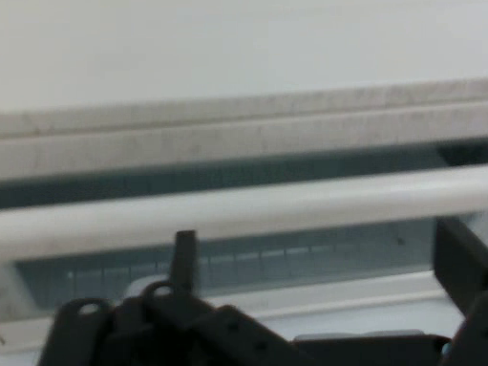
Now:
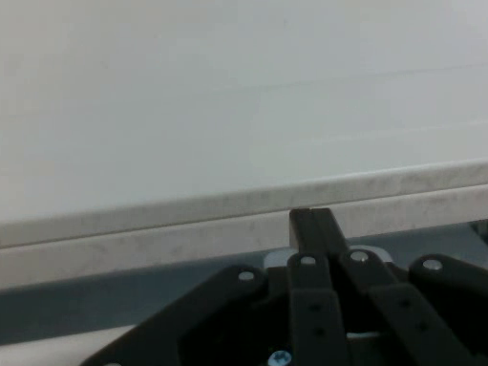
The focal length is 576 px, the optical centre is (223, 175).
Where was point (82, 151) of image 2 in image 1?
[119, 59]
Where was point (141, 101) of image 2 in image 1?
[168, 22]
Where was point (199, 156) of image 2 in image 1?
[216, 66]
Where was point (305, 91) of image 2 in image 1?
[308, 19]
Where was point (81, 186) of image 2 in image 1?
[118, 86]
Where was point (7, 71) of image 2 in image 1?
out of view
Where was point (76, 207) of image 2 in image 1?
[114, 101]
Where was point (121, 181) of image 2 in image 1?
[151, 83]
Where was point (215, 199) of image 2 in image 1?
[228, 101]
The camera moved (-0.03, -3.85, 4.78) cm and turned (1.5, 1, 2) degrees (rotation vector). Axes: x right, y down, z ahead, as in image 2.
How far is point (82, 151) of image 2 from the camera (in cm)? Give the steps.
Same point in image 1: (119, 59)
Lens distortion: small
Without the rotation = (119, 59) rotated by (-1.5, -1, -2) degrees = (105, 78)
Shift in y = 78 - 151 = -73 px
Pixels from centre = 78 - 175 = -97 px
Depth = (focal length · move down - pixels from centre · move ahead) / shift = (576 · (-3.85) - (-97) · 4.78) / (-73) = (-2217.6 - (-463.66)) / (-73) = -1753.94 / (-73) = 24.0 cm
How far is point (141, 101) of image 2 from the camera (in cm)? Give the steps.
Same point in image 1: (168, 22)
Lens distortion: small
Without the rotation = (168, 22) rotated by (-1.5, -1, -2) degrees = (153, 40)
Shift in y = 40 - 101 = -61 px
Pixels from centre = 40 - 175 = -135 px
Depth = (focal length · move down - pixels from centre · move ahead) / shift = (576 · (-3.85) - (-135) · 4.78) / (-61) = (-2217.6 - (-645.3)) / (-61) = -1572.3 / (-61) = 25.8 cm
